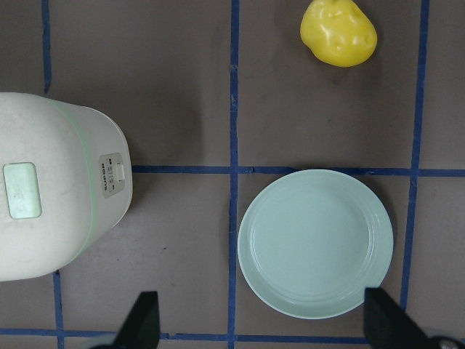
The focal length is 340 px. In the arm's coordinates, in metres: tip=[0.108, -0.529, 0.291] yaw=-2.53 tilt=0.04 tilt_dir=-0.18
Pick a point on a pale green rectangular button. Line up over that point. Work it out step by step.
Pale green rectangular button: pixel (22, 185)
Spot straight below the gripper: (250, 206)
Error right in the image ≈ -0.184 m
Error up in the image ≈ 0.046 m
Image right, in the arm's axes = (cos(yaw), sin(yaw)) = (cos(-2.53), sin(-2.53)) = (-0.819, -0.574)
Image up, in the arm's axes = (-sin(yaw), cos(yaw)) = (0.574, -0.819)
Move = error right × image right + error up × image up = -0.184 × (-0.819, -0.574) + 0.046 × (0.574, -0.819) = (0.177, 0.068) m
New position = tip + move = (0.108, -0.529) + (0.177, 0.068) = (0.285, -0.461) m
Length of the move = √(0.177² + 0.068²) = 0.190 m
Already lined up (within 0.02 m)? 0.190 ≥ 0.02, so no
